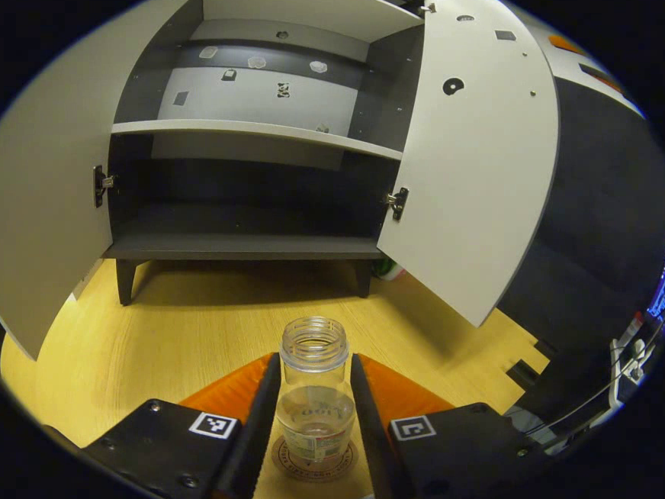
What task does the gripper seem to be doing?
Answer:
Picking up or placing a bottle
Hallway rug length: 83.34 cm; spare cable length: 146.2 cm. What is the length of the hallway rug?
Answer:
The hallway rug is 83.34 cm long.
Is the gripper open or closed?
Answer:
Partly open, around a bottle
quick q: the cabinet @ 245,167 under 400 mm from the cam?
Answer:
no
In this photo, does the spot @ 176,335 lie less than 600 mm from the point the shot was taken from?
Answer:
yes
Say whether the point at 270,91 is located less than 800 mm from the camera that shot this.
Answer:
yes
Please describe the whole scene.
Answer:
A gripper with orange and black fingers is around a clear, open-topped container on a round patterned base. Behind it, on a yellow wood-like surface, stands a dark grey cabinet with short legs and both white doors swung open. The cabinet's lower shelf looks empty, and a few small patches or stickers are visible on its upper back panel and right door.
